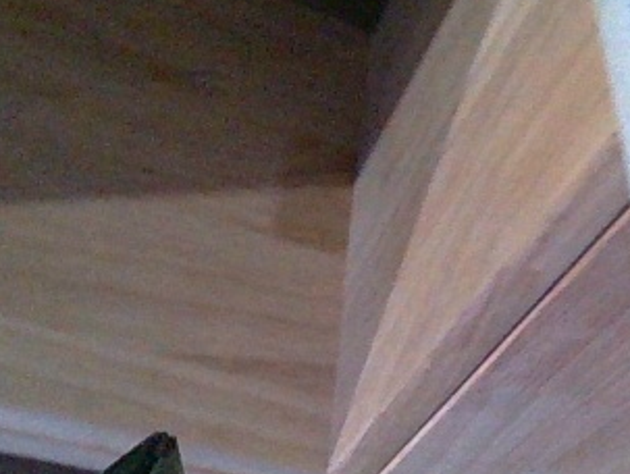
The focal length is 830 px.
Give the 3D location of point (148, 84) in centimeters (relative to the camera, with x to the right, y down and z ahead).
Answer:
(-8.3, -7.7, 44.2)

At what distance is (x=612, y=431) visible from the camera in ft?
0.92

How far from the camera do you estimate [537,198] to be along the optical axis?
0.696 ft

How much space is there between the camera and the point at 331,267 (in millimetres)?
403

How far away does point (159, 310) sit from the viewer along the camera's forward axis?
356 mm

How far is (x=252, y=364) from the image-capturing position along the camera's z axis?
1.156 feet

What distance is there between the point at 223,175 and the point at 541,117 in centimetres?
22.0

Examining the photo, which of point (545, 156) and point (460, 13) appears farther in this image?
point (460, 13)

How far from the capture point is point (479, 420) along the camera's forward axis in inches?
11.19

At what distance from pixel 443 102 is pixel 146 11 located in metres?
0.22

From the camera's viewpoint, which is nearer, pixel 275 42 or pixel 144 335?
pixel 144 335

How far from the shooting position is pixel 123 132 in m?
0.41

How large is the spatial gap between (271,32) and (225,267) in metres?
0.18

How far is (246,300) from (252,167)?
0.08 metres

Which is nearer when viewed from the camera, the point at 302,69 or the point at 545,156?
the point at 545,156

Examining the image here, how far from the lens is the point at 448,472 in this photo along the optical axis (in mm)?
317

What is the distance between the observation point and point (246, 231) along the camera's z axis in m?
0.40

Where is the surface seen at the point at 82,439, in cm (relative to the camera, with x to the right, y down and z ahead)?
(-8.6, 7.6, 32.1)

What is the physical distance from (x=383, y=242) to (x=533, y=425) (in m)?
0.11

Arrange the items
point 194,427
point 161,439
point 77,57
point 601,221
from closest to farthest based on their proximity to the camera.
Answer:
point 161,439
point 601,221
point 194,427
point 77,57

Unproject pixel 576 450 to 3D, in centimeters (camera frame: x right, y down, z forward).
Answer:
(9.7, 8.0, 29.5)

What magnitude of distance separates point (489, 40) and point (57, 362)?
201 millimetres

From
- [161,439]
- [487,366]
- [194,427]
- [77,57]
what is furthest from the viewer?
[77,57]
